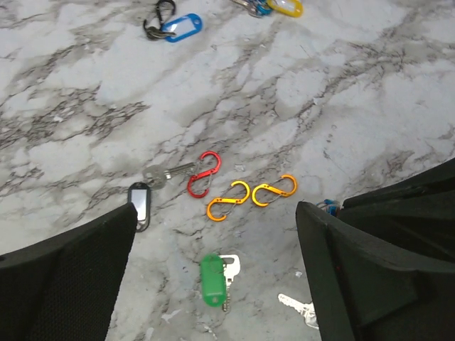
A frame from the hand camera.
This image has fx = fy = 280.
By how much should the gripper move forward to bring its tips level with the red clip at (x=207, y=173)? (in metres)

0.101 m.

Relative to the hand, does the blue clip at (x=185, y=26) fall on the left or right?

Left.

I need to line up with the red clip at (x=207, y=173). How far sideways? (in metres)

Left: 0.014 m.

